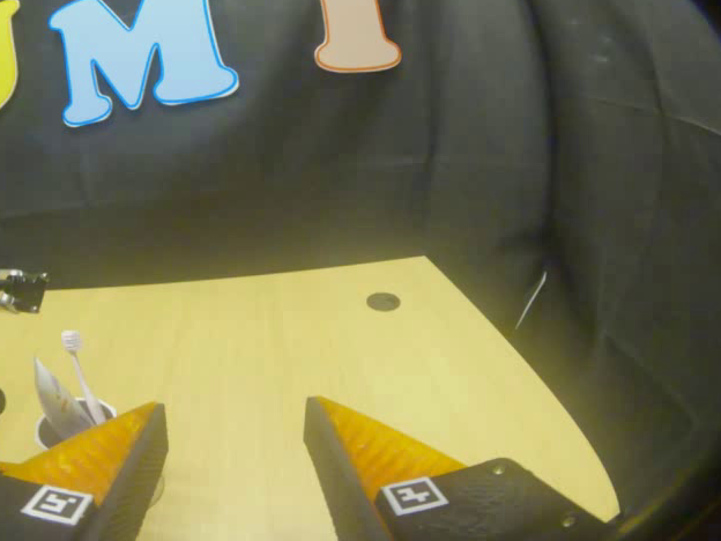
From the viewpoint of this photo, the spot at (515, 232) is 69.2 centimeters away.
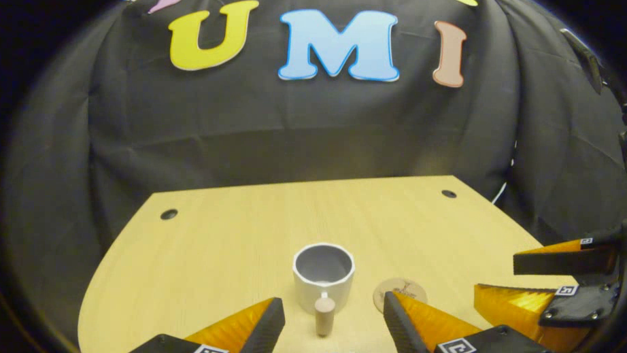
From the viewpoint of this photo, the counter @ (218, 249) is 42.1 centimeters away.
